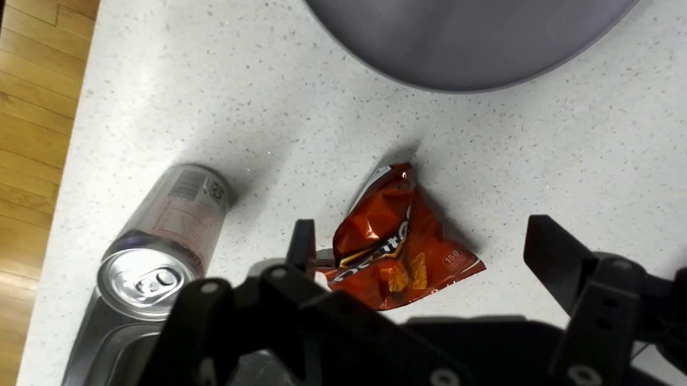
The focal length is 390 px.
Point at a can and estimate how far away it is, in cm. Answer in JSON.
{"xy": [158, 255], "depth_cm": 21.3}
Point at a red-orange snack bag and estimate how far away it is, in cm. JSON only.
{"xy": [399, 260], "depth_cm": 30.0}
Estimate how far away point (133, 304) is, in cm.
22.6
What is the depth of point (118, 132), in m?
0.28
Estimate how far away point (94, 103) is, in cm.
27.2
